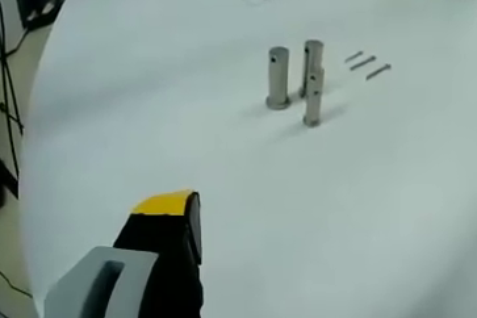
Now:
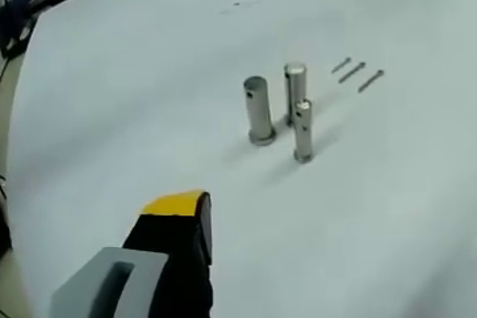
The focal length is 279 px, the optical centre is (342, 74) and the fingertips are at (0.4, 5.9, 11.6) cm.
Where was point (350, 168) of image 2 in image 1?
[352, 137]
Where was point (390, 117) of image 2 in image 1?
[393, 102]
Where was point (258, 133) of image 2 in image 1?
[274, 98]
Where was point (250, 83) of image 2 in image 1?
[274, 51]
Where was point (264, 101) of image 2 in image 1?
[284, 70]
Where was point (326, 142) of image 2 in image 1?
[335, 113]
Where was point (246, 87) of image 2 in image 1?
[270, 53]
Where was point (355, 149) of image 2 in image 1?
[358, 122]
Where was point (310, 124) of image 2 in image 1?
[321, 92]
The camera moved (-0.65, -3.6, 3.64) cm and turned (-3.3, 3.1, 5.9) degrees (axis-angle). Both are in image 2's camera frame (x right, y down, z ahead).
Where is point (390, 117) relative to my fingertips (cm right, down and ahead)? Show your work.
Match in image 1: (393, 102)
Lens distortion: small
Without the rotation = (393, 102) rotated by (3.3, -3.1, -5.9) degrees = (379, 81)
Parallax in y = 81 - 117 = -36 px
Pixels from centre = 81 - 74 = 7 px
Depth = (focal length * move down - pixels from centre * move ahead) / parallax = (279 * (-3.6) - 7 * 3.64) / (-36) = (-1004.4 - 25.48) / (-36) = -1029.88 / (-36) = 28.6 cm
Right of the camera = (x - centre x) * depth / focal length = (390 - 342) * 28.6 / 279 = 4.9 cm
Down from the camera = (y - centre y) * depth / focal length = (117 - 74) * 28.6 / 279 = 4.4 cm
From the fingertips = (right, down, depth) - fingertips = (4.9, 4.4, 28.6) - (0.4, 5.9, 11.6) = (4.5, -1.5, 17.0) cm
Would the fingertips close on that exact spot? no
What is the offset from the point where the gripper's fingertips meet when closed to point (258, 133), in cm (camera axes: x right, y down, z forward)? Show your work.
Match in image 1: (274, 98)
Lens distortion: small
Without the rotation = (274, 98) rotated by (3.3, -3.1, -5.9) degrees = (260, 90)
Parallax in y = 90 - 133 = -43 px
Pixels from centre = 90 - 74 = 16 px
Depth = (focal length * move down - pixels from centre * move ahead) / parallax = (279 * (-3.6) - 16 * 3.64) / (-43) = (-1004.4 - 58.24) / (-43) = -1062.64 / (-43) = 24.7 cm
Right of the camera ≈ -7.9 cm
Down from the camera ≈ 5.5 cm
From the fingertips = (right, down, depth) - fingertips = (-7.9, 5.5, 24.7) - (0.4, 5.9, 11.6) = (-8.3, -0.4, 13.1) cm
Would the fingertips close on that exact spot? no
